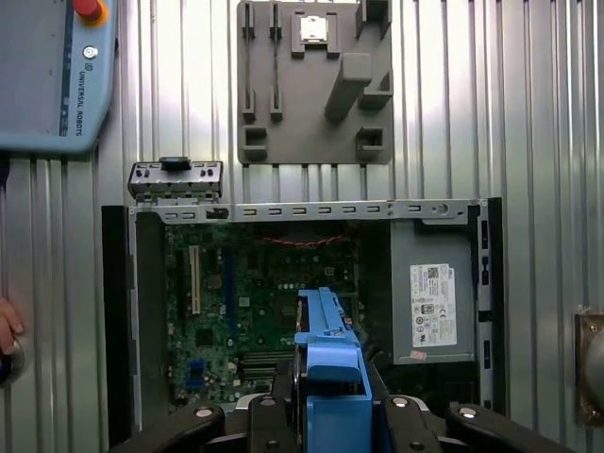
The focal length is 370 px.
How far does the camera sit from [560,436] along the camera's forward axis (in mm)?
526

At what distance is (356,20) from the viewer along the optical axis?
49.4cm

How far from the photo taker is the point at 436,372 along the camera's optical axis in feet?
1.642

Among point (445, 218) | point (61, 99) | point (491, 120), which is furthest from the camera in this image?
point (491, 120)

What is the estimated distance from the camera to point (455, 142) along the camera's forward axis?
51.9cm

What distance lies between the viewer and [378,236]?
39.3 cm

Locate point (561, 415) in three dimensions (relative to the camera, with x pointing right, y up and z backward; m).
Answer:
(0.369, -0.263, -0.526)

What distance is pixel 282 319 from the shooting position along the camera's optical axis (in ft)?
1.586

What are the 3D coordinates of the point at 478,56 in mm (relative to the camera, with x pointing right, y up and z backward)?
(250, 247, -521)

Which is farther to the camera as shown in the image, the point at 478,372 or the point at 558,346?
the point at 558,346

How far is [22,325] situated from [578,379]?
0.769 meters

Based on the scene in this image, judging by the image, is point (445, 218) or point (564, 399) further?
point (564, 399)

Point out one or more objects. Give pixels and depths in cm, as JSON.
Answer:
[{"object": "teach pendant", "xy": [57, 76], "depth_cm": 45.7}, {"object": "motherboard", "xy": [245, 311], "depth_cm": 48.2}, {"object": "blue-railed disk", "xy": [328, 359], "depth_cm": 12.3}]

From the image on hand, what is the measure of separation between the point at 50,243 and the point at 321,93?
1.346 ft

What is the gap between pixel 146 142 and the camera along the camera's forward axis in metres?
0.496

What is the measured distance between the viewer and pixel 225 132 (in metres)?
0.501

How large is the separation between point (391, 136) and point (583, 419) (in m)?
0.484

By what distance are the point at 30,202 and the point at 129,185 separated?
0.746 feet
